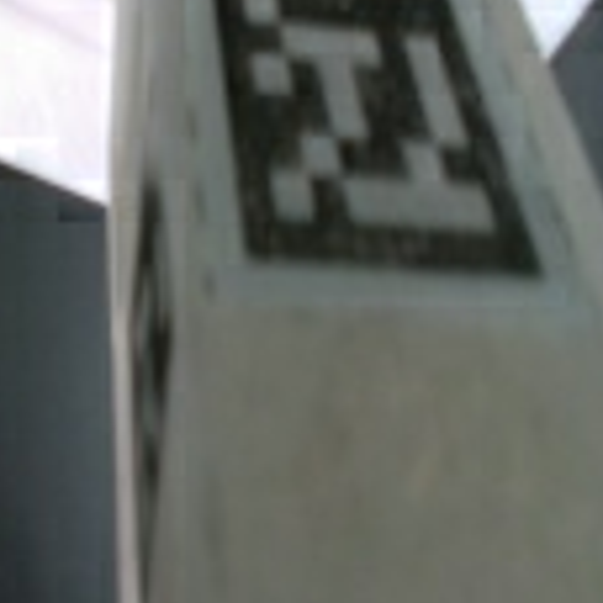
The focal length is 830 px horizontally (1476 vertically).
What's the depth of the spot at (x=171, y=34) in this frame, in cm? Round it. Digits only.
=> 7
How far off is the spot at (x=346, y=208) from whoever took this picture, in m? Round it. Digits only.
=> 0.06
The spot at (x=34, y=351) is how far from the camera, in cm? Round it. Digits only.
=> 21
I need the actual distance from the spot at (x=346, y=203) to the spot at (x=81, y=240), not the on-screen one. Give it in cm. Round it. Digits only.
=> 14
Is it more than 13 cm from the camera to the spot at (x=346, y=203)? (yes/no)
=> No.
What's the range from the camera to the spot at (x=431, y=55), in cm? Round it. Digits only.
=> 7
